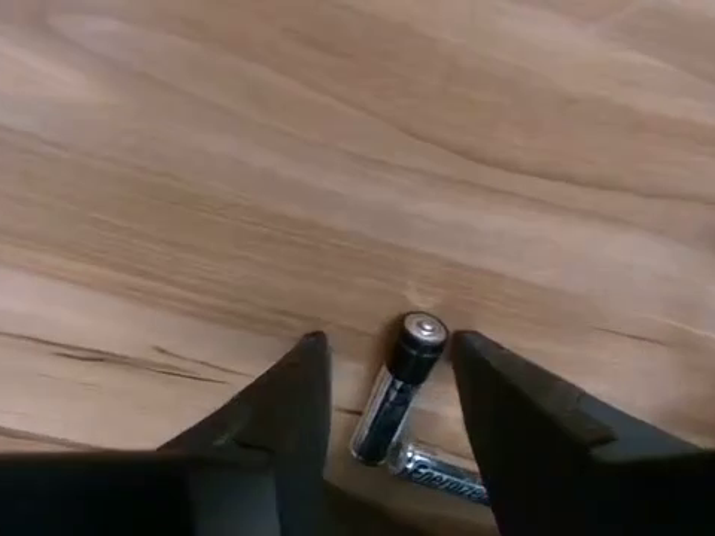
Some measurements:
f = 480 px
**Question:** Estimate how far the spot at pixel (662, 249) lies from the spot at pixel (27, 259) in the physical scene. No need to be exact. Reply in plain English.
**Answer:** The spot at pixel (662, 249) lies at a distance from the spot at pixel (27, 259) of about 0.13 m.

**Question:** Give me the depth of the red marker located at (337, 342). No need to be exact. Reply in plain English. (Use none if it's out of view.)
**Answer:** none

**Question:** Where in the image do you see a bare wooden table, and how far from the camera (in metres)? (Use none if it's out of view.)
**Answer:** (169, 149), 0.08 m

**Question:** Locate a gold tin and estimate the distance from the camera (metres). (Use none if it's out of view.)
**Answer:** none

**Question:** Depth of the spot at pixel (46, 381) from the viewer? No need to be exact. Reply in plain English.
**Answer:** From the lens, the spot at pixel (46, 381) is about 0.12 m away.

